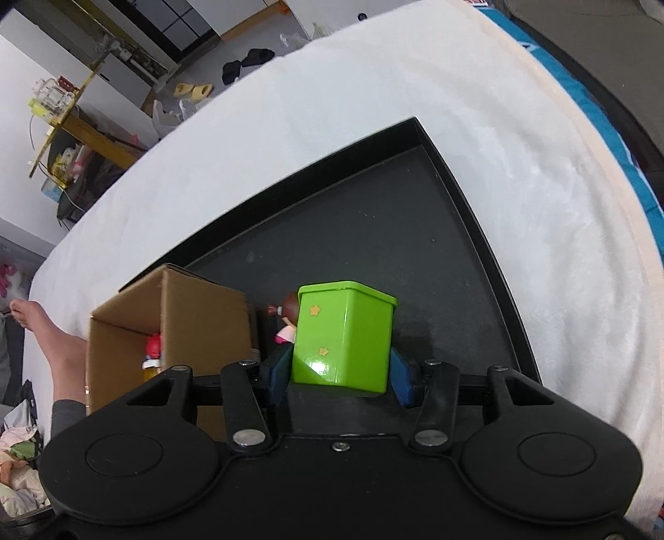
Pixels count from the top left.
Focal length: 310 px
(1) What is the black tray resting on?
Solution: The black tray is resting on a white cloth.
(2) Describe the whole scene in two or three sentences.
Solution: A black gripper holds a bright green container over a black tray, with an open brown cardboard box and small toy figures nearby. The tray sits on a white cloth, and a person's bare foot is visible at the left. In the background there are shoes on the floor and a small table with items on it.
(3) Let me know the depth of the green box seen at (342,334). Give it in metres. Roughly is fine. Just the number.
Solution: 0.12
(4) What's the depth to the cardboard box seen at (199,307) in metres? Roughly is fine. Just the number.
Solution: 0.18
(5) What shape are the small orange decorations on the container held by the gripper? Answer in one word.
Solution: Star
